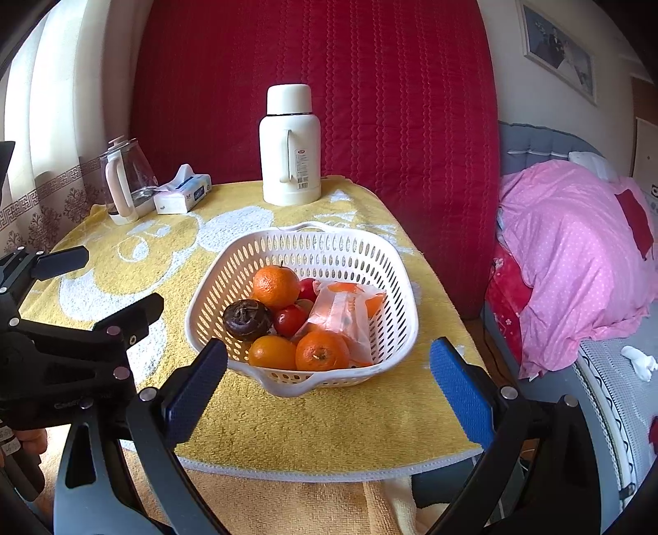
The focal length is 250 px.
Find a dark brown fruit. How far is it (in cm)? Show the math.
Pixel: (247, 319)
Opposite edges: (226, 331), (268, 308)
Size in the image = sqrt((268 - 226)^2 + (331 - 308)^2) = 48 px
Actual size ≈ 3.9 cm
Distance from the camera = focal length * actual size / size in the image = 250 * 3.9 / 48 = 20.3 cm
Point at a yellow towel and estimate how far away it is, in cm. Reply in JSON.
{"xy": [288, 420], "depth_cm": 16.7}
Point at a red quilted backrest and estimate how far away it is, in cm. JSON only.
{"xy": [313, 62], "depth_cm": 76.4}
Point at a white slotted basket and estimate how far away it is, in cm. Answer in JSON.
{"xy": [395, 288], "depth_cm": 20.8}
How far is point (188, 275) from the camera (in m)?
0.308
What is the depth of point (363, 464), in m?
0.136
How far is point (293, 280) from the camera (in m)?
0.209
